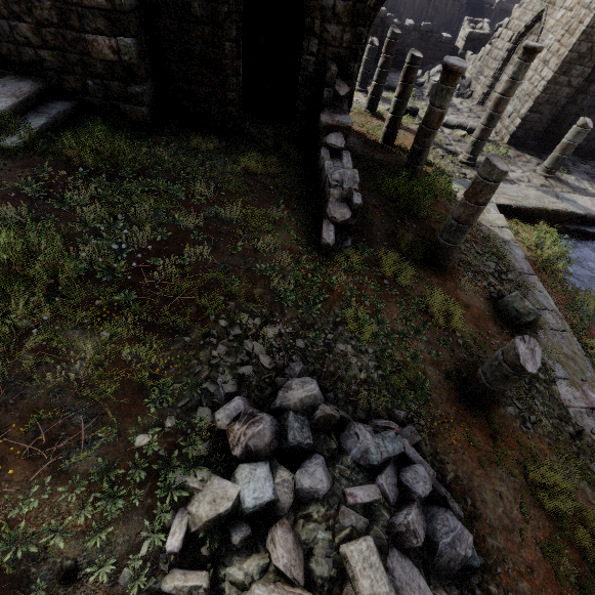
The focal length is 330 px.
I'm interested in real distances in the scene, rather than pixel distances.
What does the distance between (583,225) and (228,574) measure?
14.8 m

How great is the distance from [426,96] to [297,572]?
843 inches

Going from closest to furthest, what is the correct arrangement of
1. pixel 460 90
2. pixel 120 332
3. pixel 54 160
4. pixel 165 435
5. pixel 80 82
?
pixel 165 435
pixel 120 332
pixel 54 160
pixel 80 82
pixel 460 90

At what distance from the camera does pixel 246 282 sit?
5406 millimetres

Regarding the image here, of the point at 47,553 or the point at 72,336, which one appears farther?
the point at 72,336

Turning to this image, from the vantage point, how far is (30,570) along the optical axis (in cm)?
268

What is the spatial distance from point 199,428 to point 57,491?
1.38 metres

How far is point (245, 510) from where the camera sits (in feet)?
10.7

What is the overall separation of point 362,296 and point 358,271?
0.64m

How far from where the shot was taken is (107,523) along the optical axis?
303 cm

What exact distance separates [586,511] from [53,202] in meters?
9.64

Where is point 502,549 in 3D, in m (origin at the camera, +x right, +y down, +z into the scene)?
(2.72, 3.36, 4.41)

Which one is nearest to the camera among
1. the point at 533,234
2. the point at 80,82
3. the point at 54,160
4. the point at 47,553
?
the point at 47,553

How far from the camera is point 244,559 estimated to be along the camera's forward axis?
3.23 metres

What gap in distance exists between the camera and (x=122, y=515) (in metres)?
3.11

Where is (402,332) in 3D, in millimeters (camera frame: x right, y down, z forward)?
(1919, 638, 6032)

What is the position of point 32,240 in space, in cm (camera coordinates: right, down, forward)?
(-337, -73, 409)

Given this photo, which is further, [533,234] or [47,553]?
[533,234]

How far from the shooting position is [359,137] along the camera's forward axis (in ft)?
41.5

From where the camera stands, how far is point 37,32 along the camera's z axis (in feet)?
22.2

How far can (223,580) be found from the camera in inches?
124

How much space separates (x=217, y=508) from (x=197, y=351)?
1.94m

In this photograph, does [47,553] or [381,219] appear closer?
[47,553]
